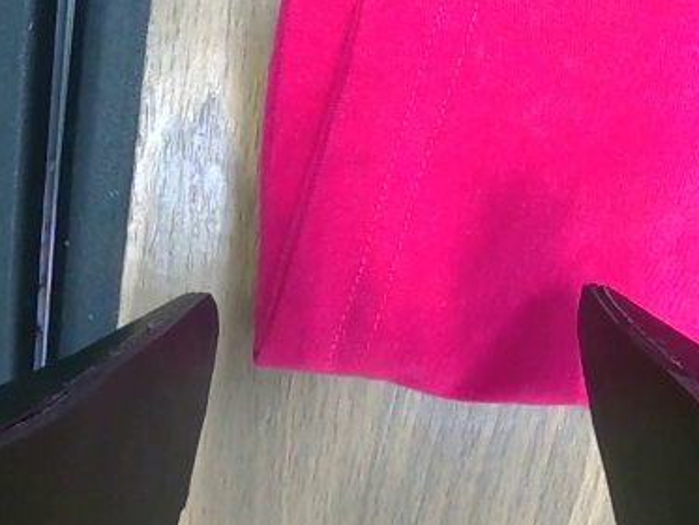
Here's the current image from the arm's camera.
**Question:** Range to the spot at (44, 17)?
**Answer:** ~15.7 centimeters

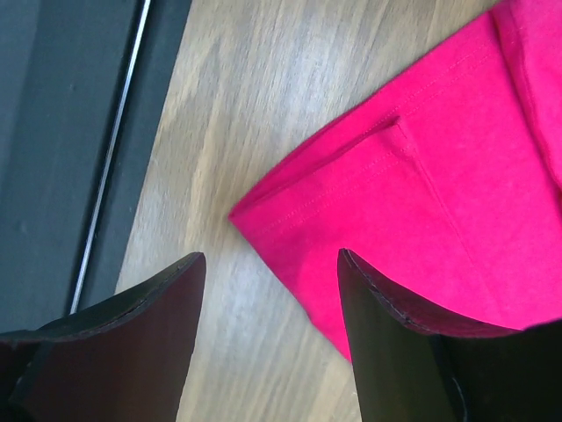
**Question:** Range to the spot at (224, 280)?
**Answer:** ~20.2 centimeters

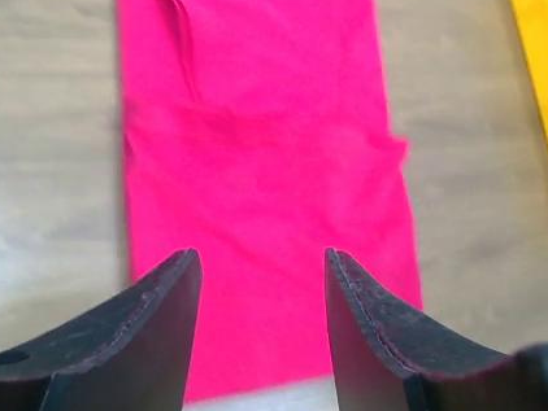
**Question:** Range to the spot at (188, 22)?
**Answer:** ~39.2 centimeters

